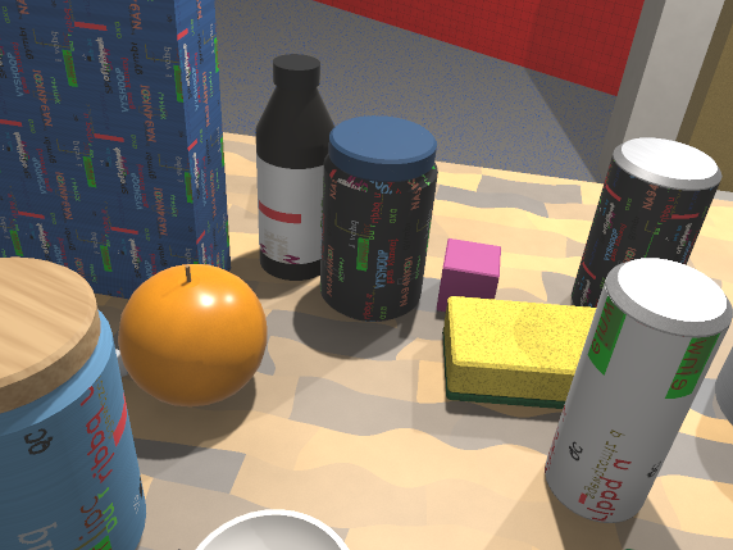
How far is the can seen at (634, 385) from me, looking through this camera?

About 297 millimetres.

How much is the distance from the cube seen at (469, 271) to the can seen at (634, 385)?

roughly 180 millimetres

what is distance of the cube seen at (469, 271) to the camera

It's about 463 millimetres away.

